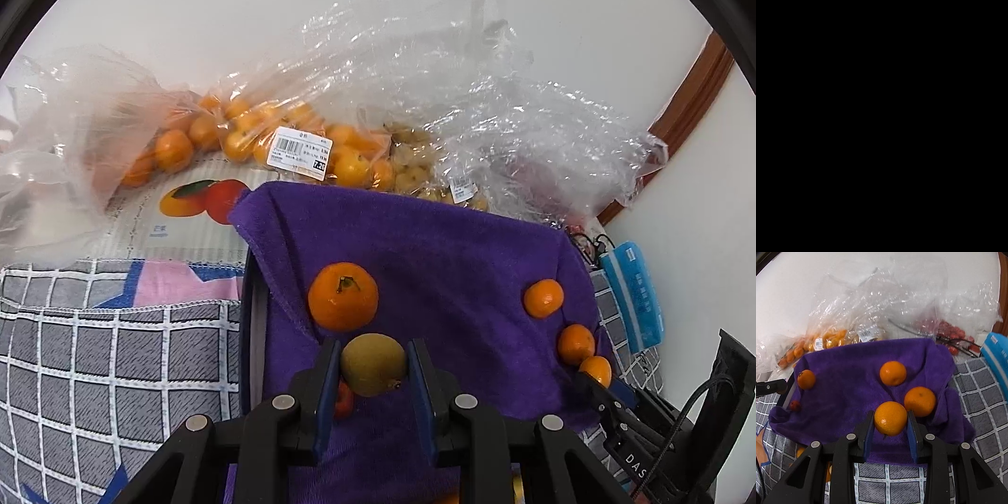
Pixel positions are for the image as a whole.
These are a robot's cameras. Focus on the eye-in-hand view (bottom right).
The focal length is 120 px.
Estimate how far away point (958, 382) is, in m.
0.19
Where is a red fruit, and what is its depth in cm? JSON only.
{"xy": [795, 406], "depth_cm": 17.6}
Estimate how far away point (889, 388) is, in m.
0.19
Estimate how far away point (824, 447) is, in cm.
6.6
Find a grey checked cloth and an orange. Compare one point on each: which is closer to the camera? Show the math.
Grey checked cloth: at (985, 407), depth ~ 14.4 cm
Orange: at (891, 418), depth ~ 9.8 cm
Compare the depths: 9.8 < 14.4
Answer: orange
